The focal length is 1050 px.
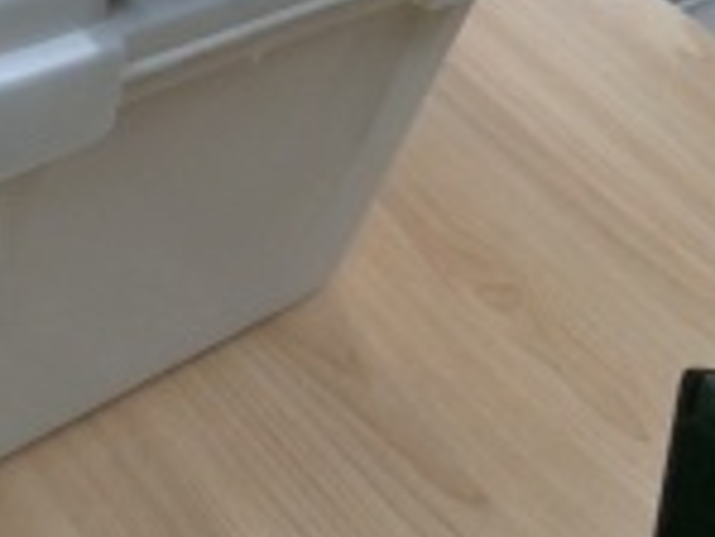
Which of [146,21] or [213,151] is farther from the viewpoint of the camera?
[213,151]

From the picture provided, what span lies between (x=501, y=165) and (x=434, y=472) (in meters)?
0.130

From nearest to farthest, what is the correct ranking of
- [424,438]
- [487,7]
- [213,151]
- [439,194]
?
[213,151]
[424,438]
[439,194]
[487,7]

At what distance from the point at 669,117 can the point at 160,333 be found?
24.4 cm

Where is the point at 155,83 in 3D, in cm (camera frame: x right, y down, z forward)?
(-3.2, -2.9, 16.2)

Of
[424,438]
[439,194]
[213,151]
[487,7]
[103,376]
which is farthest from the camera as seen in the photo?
[487,7]

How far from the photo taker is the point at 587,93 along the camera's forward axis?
0.413 metres

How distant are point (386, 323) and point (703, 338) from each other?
10.2cm

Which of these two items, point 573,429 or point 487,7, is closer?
point 573,429

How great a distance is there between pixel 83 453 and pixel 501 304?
5.45 inches

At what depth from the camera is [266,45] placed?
6.95 inches

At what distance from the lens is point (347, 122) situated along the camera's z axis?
23.2 centimetres

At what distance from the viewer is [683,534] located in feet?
0.308

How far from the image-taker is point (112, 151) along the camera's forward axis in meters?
0.175

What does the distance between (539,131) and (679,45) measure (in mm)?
97

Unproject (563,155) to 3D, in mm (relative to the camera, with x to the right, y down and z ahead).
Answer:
(68, -38, 383)

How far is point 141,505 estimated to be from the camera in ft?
0.802

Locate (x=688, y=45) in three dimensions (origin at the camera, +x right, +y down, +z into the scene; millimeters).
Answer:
(127, -87, 454)

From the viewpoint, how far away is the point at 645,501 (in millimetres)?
294

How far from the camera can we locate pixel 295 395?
0.922 ft

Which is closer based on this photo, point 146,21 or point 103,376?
point 146,21

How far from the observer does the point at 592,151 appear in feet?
1.280

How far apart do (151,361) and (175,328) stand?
0.48 inches
